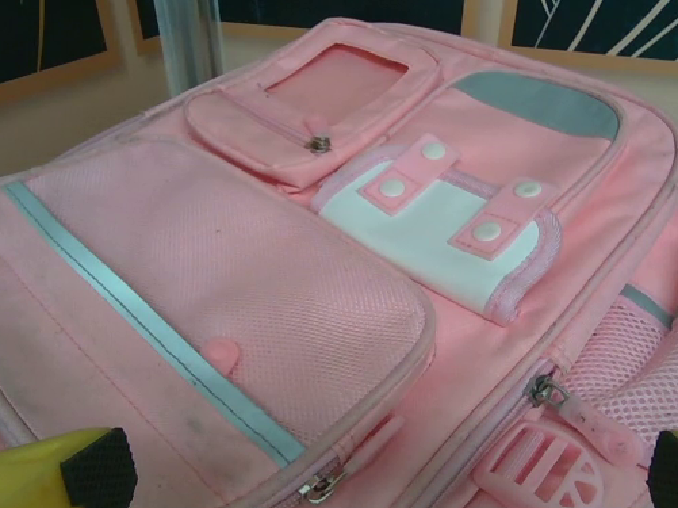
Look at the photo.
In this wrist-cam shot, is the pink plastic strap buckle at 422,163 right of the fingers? Yep
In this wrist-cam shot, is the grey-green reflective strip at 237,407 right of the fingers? Nope
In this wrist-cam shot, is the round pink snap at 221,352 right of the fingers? Nope
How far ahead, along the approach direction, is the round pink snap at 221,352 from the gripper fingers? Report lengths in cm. It's 9.2 cm.
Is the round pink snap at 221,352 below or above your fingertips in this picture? In the picture, the round pink snap at 221,352 is above the fingertips.
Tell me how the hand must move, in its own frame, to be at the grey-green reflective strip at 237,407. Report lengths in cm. Shift 5.1 cm left, 5.2 cm down and 7.1 cm forward.
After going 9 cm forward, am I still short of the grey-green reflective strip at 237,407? Nope
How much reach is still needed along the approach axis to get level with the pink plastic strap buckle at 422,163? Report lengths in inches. 8.2 in.
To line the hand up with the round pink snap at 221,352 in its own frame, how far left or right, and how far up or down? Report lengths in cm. To line the gripper up with the round pink snap at 221,352 in its own frame, it should move 6.1 cm left and 4.5 cm down.
